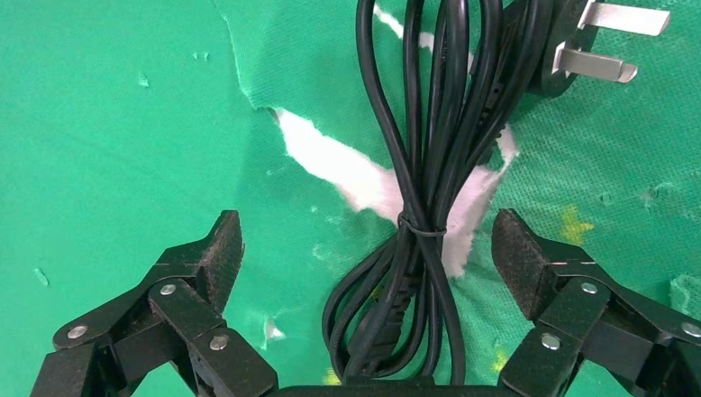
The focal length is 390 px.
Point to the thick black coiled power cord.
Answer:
(429, 160)

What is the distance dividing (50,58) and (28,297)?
197 millimetres

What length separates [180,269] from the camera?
11.6 cm

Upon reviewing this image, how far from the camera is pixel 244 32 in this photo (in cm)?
19.1

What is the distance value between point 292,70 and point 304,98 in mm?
15

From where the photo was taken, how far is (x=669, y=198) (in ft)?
0.426

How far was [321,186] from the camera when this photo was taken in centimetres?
19.2

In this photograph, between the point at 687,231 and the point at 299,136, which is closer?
the point at 687,231

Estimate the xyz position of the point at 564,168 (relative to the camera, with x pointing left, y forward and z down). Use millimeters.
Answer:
(-76, 140, -11)

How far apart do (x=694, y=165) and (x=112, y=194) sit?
0.289 metres

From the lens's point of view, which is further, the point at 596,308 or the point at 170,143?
the point at 170,143

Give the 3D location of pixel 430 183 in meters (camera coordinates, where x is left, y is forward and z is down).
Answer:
(-0.029, 0.142, -0.005)

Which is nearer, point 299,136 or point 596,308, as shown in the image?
point 596,308

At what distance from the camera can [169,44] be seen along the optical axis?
20.6cm

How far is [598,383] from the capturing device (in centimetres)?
15.4

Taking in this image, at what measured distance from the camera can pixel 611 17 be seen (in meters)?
0.108

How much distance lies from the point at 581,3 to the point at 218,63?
0.161 meters

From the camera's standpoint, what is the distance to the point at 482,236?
158 millimetres
